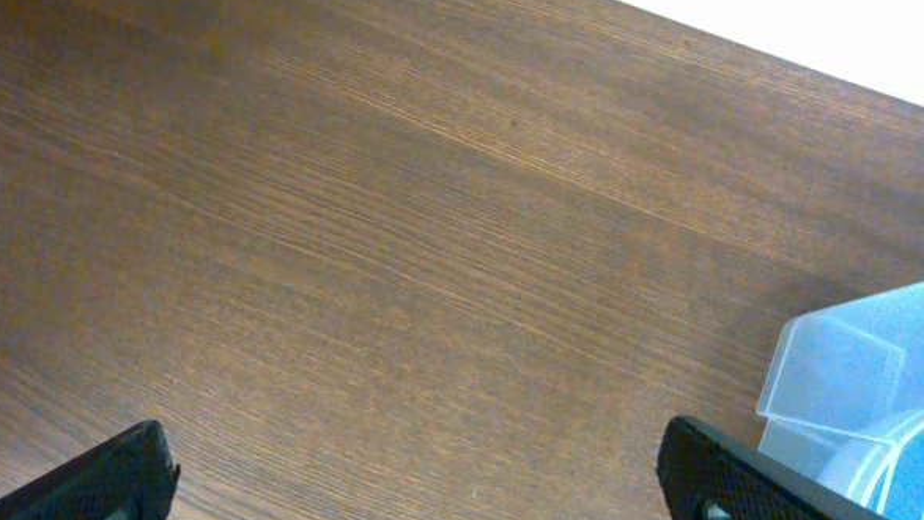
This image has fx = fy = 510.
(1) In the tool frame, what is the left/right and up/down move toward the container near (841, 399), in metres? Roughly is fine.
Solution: Move the gripper 0.25 metres to the right and 0.13 metres down.
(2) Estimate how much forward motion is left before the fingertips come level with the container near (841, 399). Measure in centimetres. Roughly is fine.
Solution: 17 centimetres ahead.
